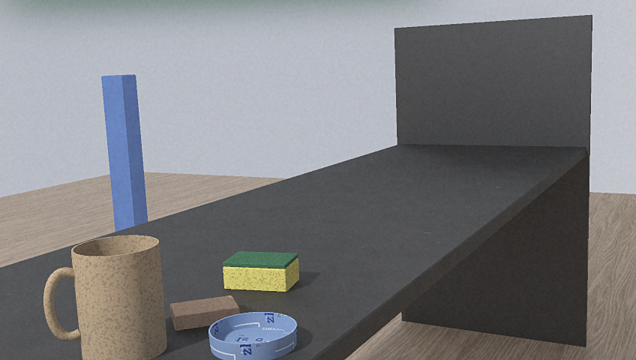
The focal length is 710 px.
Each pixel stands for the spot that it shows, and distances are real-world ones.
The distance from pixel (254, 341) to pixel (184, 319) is 9.9 centimetres.
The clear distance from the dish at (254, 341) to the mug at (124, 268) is 4.7 centimetres.
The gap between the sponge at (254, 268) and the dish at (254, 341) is 12.7 centimetres.
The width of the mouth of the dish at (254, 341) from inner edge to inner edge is 9.0 centimetres.
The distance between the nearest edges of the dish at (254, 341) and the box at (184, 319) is 2.9 centimetres.
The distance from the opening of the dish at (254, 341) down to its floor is 1.7 centimetres.
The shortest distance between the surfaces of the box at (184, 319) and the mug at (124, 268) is 2.2 centimetres.
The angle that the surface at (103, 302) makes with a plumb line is 0 deg.
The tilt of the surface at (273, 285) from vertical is 0 deg.
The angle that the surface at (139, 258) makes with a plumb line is 0 deg.
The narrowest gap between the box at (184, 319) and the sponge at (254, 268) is 6.9 centimetres.
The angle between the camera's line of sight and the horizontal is 9 deg.
